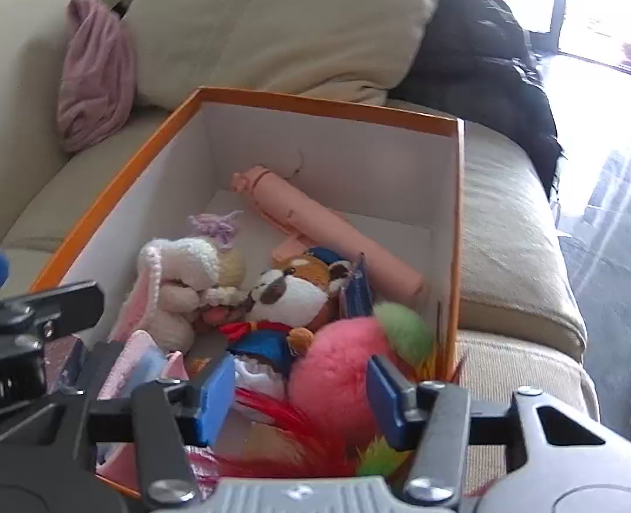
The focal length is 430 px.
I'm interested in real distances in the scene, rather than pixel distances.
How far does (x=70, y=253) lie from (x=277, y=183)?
17.8 cm

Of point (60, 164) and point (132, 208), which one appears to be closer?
point (132, 208)

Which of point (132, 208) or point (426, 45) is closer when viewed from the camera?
point (132, 208)

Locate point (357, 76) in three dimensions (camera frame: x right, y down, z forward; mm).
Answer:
(49, -207, 477)

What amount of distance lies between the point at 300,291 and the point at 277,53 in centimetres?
32.9

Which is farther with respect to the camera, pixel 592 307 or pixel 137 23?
pixel 592 307

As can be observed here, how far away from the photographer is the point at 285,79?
18.62 inches

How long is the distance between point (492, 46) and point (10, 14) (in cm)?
69.9

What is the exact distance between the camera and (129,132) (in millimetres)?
541

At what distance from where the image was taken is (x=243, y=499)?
55 mm

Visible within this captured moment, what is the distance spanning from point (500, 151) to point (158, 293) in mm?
455

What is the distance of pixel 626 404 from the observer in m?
0.674

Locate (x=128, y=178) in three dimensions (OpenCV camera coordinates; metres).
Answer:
(-0.138, -0.057, 0.300)

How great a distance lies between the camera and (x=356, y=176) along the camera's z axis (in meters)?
0.369

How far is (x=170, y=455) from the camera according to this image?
2.51 inches

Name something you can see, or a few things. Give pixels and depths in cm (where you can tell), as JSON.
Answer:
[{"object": "red panda plush", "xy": [298, 292], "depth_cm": 27.3}, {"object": "pink fuzzy ball", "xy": [339, 368]}, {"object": "pink tube", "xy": [327, 227], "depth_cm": 34.8}, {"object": "white bunny plush", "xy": [180, 274], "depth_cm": 27.2}, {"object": "black jacket", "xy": [481, 56], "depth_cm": 53.2}]

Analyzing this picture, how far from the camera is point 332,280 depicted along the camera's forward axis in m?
0.295

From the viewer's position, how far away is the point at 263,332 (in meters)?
0.265
